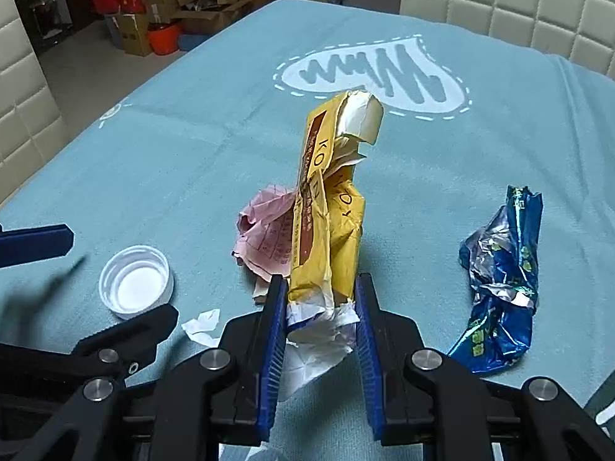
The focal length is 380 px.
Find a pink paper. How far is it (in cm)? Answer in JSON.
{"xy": [264, 223], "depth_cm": 16.3}
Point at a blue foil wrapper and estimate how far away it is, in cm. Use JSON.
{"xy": [499, 251], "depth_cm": 16.2}
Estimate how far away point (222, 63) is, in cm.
34.1
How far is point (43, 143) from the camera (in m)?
0.51
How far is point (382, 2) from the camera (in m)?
2.54
